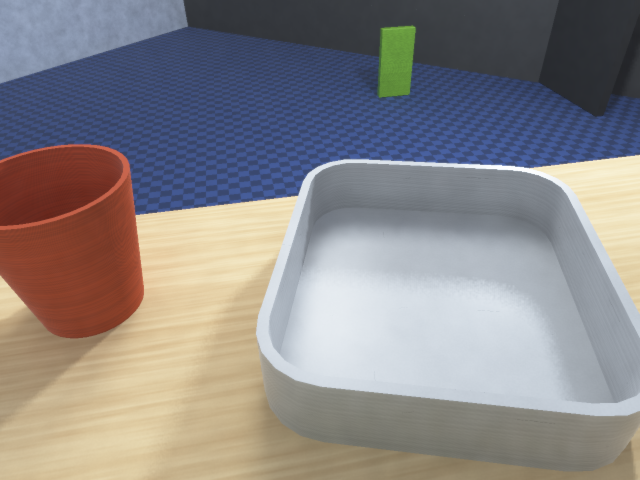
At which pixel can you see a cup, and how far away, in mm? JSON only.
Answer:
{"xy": [75, 248], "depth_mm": 221}

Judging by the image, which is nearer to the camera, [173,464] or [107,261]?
[173,464]

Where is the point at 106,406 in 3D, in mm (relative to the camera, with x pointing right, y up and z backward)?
(-101, -79, -226)

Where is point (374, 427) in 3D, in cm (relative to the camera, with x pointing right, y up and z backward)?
(2.3, -7.7, -19.7)

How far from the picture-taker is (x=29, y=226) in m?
0.203

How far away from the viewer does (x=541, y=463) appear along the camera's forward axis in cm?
19.6

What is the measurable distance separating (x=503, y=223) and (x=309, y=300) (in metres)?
0.152

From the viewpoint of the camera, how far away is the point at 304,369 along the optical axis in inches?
9.33

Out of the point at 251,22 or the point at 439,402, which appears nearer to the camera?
the point at 439,402

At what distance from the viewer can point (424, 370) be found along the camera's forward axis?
0.771 ft

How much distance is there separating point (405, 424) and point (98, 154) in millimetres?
211

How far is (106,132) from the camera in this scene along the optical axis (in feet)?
7.021

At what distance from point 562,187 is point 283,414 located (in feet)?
0.716

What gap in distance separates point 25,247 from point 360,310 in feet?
0.549

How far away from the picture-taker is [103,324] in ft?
0.853

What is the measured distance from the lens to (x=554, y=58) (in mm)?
2365

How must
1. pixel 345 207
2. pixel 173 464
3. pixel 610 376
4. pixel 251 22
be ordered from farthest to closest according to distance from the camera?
pixel 251 22 → pixel 345 207 → pixel 610 376 → pixel 173 464

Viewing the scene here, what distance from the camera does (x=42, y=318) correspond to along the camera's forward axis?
25.2 centimetres
